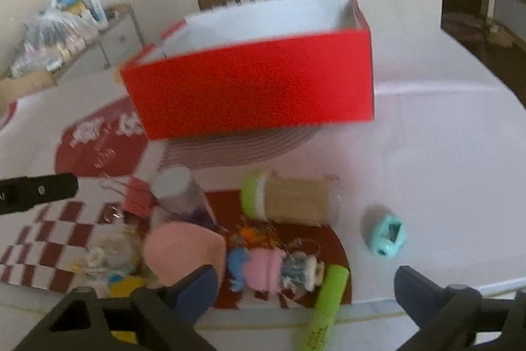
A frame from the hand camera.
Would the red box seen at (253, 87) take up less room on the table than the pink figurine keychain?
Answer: no
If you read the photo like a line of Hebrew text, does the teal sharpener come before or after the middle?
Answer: before
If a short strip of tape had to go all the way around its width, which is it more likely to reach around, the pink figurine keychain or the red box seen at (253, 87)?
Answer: the pink figurine keychain
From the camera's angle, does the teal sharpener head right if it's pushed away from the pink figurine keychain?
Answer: yes
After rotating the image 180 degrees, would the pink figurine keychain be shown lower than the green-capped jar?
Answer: no
